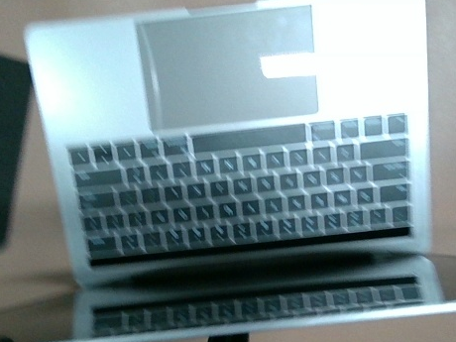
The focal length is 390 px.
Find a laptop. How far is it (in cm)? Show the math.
Pixel: (235, 135)
Edge pixels: (49, 155), (427, 117)
Span in the image = √((427 - 49)² + (155 - 117)²) = 380 px
Real span ≈ 30.5 cm
Depth = focal length · real span / span in the image = 390 · 30.5 / 380 = 31.3 cm
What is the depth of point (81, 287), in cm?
33.1
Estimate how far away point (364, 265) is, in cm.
32.6
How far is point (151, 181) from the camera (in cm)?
31.2
